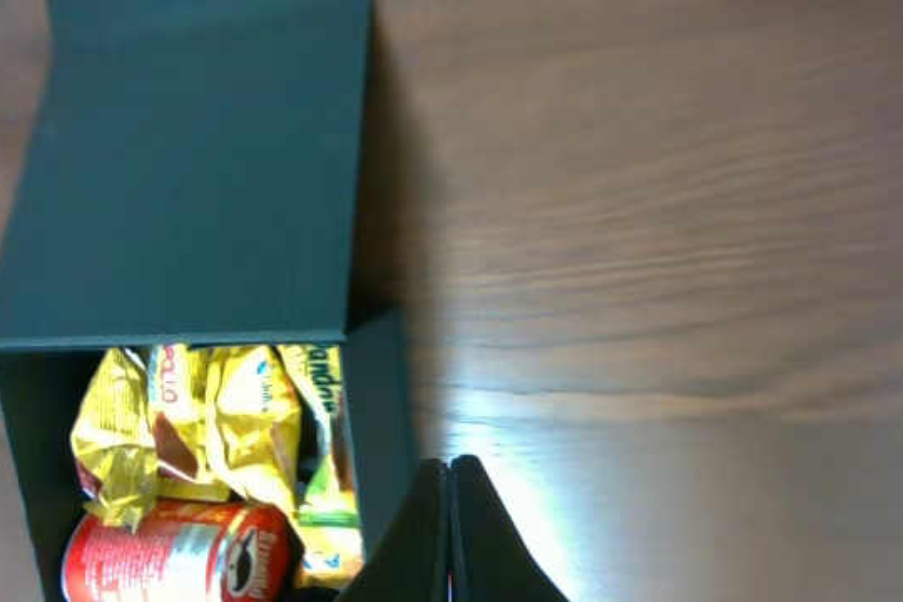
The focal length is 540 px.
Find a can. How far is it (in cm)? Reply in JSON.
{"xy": [209, 552], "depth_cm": 28.5}
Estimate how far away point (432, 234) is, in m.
0.294
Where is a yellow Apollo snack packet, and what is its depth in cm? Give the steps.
Pixel: (114, 448)
Opposite edges: (101, 363), (125, 527)
Apparent size = √((125 − 101)² + (527 − 363)²) = 166 px
Physical size ≈ 9.4 cm
Depth = focal length × physical size / apparent size = 540 × 9.4 / 166 = 30.6 cm
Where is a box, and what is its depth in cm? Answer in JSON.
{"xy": [181, 233], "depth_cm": 25.9}
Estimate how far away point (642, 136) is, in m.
0.263
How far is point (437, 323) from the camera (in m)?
0.302
